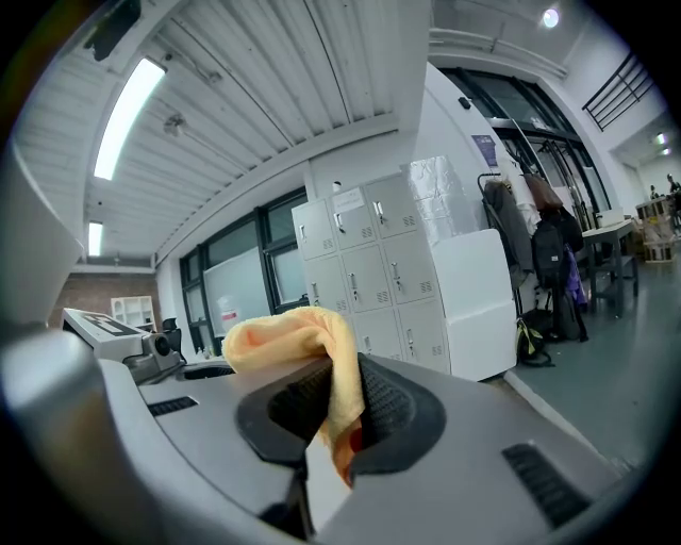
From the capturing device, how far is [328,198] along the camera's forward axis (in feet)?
3.833

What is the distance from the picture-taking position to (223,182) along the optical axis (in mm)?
1797

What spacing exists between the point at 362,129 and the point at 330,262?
157.0 cm

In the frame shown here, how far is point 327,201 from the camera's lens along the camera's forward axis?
1.170 metres

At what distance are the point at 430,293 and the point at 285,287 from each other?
5.903ft

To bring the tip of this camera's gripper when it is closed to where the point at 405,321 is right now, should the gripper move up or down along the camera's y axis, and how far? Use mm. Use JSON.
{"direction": "down", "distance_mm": 281}

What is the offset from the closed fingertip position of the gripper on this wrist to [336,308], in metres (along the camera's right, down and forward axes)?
(-0.045, 0.200, 1.055)

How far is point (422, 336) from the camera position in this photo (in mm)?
1018

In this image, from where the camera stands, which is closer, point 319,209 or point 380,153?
point 319,209

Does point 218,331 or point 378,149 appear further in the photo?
point 218,331

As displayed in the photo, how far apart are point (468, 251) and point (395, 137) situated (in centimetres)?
152.2

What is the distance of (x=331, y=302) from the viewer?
117.1 cm

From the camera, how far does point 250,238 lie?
2.310 m

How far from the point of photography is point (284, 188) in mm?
2008

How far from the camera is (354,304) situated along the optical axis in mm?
1128

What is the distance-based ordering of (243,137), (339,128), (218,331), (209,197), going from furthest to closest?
1. (218,331)
2. (209,197)
3. (339,128)
4. (243,137)

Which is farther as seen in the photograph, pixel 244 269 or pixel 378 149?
pixel 244 269

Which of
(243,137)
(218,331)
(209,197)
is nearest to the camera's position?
(243,137)

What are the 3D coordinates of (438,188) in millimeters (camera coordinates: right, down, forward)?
(719, -641, 1038)

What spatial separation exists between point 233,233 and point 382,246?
2.611 meters

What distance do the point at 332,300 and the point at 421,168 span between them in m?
1.240

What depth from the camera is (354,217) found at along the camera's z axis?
3.675 ft

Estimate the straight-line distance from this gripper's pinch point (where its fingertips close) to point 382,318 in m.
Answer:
1.049

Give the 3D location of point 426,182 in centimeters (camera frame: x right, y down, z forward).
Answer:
(62.7, -69.5, 106.1)

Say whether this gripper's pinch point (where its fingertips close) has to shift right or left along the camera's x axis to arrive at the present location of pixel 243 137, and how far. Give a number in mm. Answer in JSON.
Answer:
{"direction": "left", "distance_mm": 1076}

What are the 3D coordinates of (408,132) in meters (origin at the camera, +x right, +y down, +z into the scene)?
(0.727, -1.601, 1.414)

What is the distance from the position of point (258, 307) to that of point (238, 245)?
108.5cm
